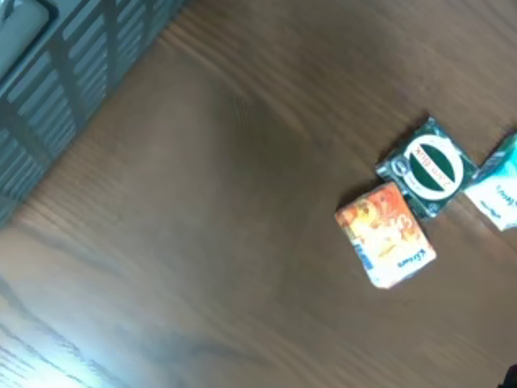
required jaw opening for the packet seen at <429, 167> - 6.2 centimetres.
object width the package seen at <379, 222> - 5.4 centimetres.
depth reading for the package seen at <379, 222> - 42.9 centimetres.
